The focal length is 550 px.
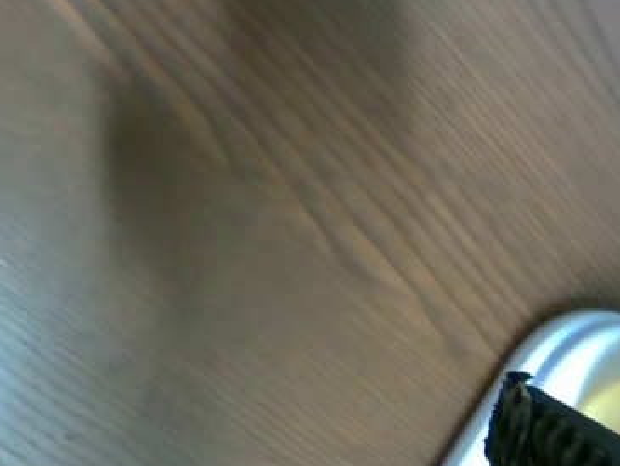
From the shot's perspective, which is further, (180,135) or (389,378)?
(389,378)

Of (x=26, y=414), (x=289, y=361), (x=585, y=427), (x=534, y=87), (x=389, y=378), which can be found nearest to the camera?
(x=585, y=427)

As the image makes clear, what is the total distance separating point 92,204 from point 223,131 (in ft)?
0.23

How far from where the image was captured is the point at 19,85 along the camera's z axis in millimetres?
225

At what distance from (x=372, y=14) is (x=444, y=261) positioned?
140 mm

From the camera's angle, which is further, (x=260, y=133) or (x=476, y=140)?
(x=476, y=140)

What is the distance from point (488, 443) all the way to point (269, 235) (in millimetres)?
183

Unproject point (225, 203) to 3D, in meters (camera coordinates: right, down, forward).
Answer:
(-0.042, -0.014, 0.266)

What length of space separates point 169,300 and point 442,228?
0.16m

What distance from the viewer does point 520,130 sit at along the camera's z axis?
1.117 ft

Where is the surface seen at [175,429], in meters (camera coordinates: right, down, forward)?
(-0.064, 0.094, 0.260)

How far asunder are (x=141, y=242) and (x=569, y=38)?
0.943ft

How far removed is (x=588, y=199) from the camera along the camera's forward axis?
365 mm

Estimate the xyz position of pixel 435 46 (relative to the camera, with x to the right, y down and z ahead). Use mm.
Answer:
(69, -104, 314)

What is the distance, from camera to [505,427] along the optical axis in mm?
102

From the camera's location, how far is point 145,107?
24.8 cm

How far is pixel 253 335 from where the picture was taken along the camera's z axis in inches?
10.81

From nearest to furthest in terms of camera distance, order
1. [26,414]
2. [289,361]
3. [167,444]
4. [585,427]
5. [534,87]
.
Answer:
[585,427]
[26,414]
[167,444]
[289,361]
[534,87]

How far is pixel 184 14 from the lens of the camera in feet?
0.83

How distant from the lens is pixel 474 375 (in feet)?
1.09

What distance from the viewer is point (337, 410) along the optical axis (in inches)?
11.64

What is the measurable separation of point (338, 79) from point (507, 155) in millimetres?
116

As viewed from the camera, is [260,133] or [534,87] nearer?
[260,133]
